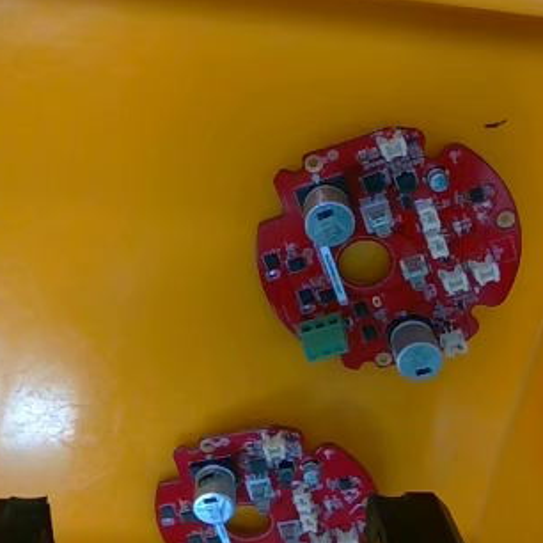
I'm wondering whether the circuit board near x=448, y=235 is less wide than 6.4 cm.
Answer:
no
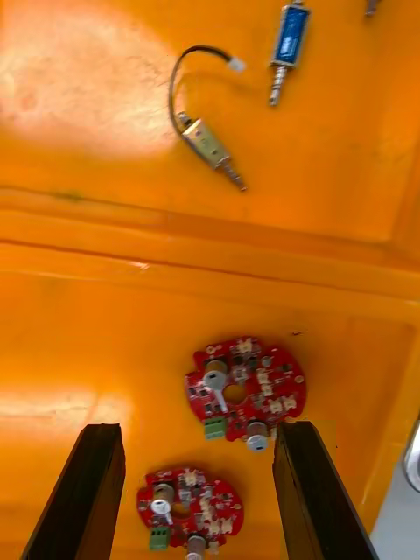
I'm wondering whether the round red circuit board near x=271, y=386 is less wide than 20 cm.
Answer:
yes
